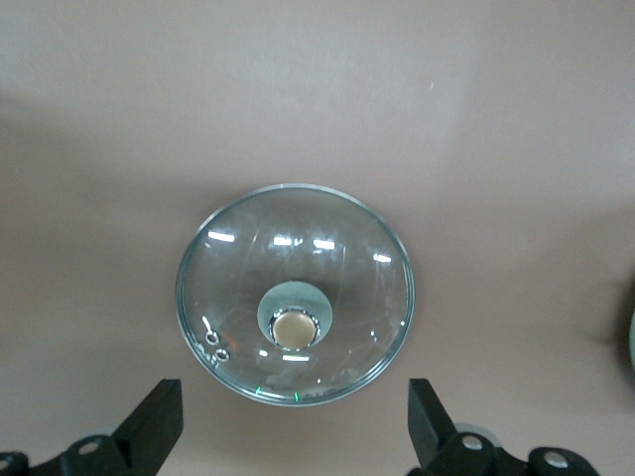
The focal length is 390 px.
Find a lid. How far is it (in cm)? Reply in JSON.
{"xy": [298, 249], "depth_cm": 37.9}
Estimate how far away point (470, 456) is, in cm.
9.9
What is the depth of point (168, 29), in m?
0.325
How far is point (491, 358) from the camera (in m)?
0.421
